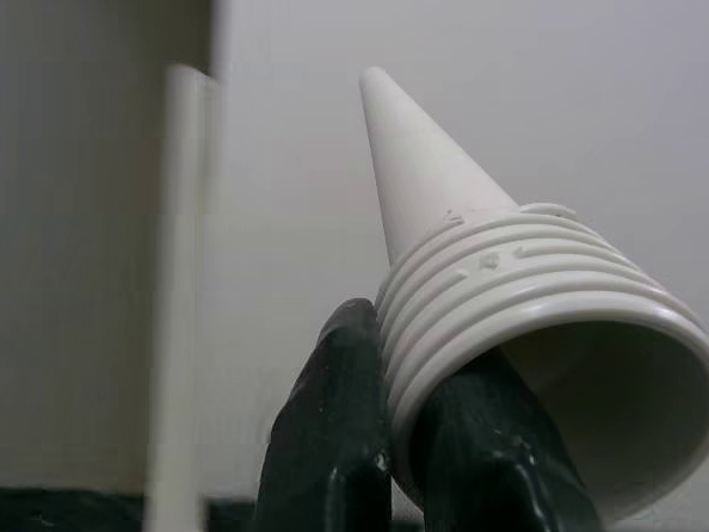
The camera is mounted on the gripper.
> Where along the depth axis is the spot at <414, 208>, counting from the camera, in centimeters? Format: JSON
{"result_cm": 10.1}
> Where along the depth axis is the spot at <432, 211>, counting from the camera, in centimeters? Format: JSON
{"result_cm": 9.5}
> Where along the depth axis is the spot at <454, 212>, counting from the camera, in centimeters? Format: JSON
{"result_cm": 9.0}
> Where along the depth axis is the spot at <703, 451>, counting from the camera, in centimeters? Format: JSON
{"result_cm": 6.9}
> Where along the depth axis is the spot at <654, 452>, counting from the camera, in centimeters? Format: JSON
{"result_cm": 7.4}
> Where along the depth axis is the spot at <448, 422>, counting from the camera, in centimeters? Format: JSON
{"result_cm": 6.0}
